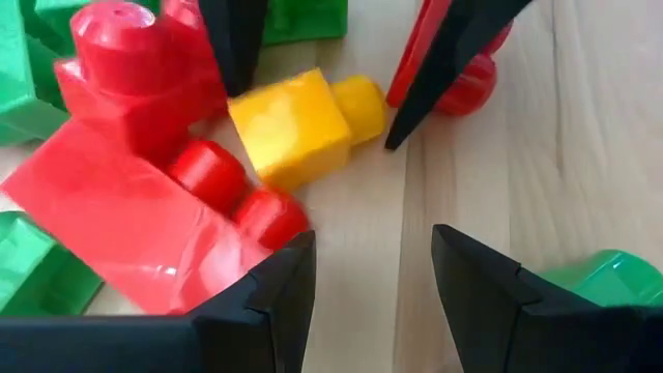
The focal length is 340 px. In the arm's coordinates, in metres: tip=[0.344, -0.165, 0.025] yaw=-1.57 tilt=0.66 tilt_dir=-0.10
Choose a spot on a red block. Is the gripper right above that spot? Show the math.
Red block: at (152, 232)
Where the gripper would land: (354, 257)
Offset right in the image ~ -0.068 m
Offset up in the image ~ 0.004 m
Image right, in the arm's axes = (cos(yaw), sin(yaw)) = (cos(-1.57), sin(-1.57)) = (0.001, -1.000)
Image up, in the arm's axes = (-sin(yaw), cos(yaw)) = (1.000, 0.001)
Move = offset right * image right + offset up * image up = -0.068 * (0.001, -1.000) + 0.004 * (1.000, 0.001) = (0.004, 0.068) m
Goal = tip + move = (0.344, -0.165) + (0.004, 0.068) = (0.348, -0.097) m
Distance to move = sqrt(0.004**2 + 0.068**2) = 0.068 m
Lined up (within 0.02 m)? 0.068 >= 0.02, so no
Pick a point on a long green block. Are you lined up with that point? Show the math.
Long green block: at (49, 284)
Where the gripper would land: (354, 257)
Offset right in the image ~ -0.111 m
Offset up in the image ~ -0.012 m
Image right, in the arm's axes = (cos(yaw), sin(yaw)) = (cos(-1.57), sin(-1.57)) = (0.001, -1.000)
Image up, in the arm's axes = (-sin(yaw), cos(yaw)) = (1.000, 0.001)
Move = offset right * image right + offset up * image up = -0.111 * (0.001, -1.000) + (-0.012) * (1.000, 0.001) = (-0.012, 0.111) m
Goal = tip + move = (0.344, -0.165) + (-0.012, 0.111) = (0.332, -0.054) m
Distance to move = sqrt((-0.012)**2 + 0.111**2) = 0.112 m
Lined up (within 0.02 m)? 0.112 >= 0.02, so no
